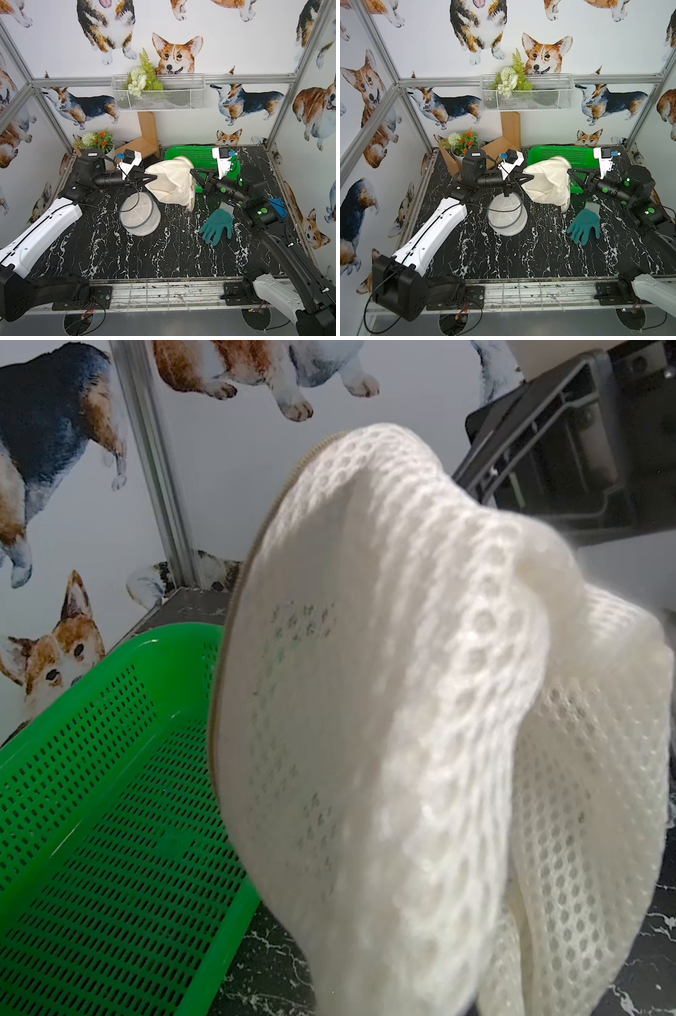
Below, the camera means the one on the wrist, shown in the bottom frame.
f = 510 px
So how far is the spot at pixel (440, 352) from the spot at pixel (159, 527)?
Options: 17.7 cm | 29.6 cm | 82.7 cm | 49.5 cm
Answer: 49.5 cm
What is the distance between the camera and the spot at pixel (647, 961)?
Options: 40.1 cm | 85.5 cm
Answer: 40.1 cm
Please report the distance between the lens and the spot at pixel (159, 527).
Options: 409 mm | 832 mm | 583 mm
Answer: 832 mm
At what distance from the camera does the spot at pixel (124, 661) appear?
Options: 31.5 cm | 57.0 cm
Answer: 57.0 cm
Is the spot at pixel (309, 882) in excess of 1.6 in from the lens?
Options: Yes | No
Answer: Yes
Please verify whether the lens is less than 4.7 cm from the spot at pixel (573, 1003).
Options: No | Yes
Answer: No
